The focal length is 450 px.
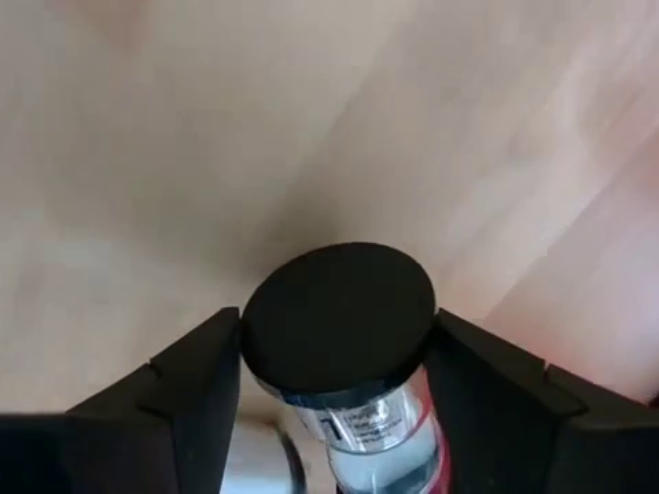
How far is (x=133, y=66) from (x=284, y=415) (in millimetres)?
127

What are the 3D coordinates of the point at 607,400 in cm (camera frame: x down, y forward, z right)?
(2.2, 6.6, 3.9)

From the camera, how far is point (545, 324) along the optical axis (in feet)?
0.639

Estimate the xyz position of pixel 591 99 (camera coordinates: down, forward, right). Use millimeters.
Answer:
(-44, 140, 78)

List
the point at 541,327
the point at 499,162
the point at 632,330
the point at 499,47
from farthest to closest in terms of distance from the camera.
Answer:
the point at 632,330
the point at 541,327
the point at 499,162
the point at 499,47

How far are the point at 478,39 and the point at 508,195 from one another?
52 mm

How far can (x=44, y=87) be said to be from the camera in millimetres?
85

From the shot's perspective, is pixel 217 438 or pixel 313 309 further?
pixel 313 309

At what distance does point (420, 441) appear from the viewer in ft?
0.349

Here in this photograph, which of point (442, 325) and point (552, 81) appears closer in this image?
point (442, 325)

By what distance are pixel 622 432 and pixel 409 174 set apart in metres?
0.088

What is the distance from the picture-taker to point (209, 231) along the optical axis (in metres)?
0.115

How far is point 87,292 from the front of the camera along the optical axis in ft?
0.362

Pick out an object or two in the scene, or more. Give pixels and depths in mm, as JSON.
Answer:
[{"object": "small black-capped hourglass", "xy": [339, 323], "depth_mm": 100}]

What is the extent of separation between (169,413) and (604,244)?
17.8 cm

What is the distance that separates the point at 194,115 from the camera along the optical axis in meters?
0.099

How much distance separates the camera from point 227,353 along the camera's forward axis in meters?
0.084

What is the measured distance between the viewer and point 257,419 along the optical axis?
15.7 centimetres
